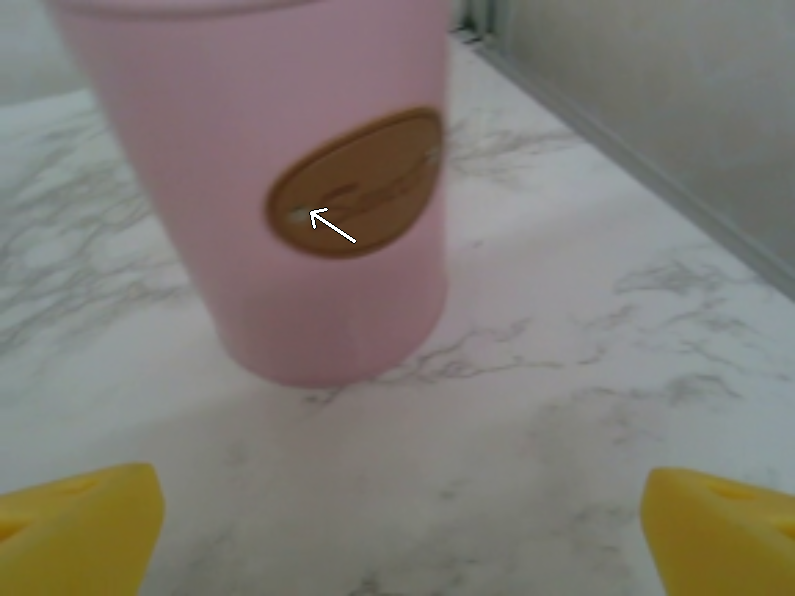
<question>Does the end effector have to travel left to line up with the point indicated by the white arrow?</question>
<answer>Yes.</answer>
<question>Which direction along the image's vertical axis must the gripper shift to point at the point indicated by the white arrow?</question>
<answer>up</answer>
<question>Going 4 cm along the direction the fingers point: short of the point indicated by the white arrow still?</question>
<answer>Yes.</answer>
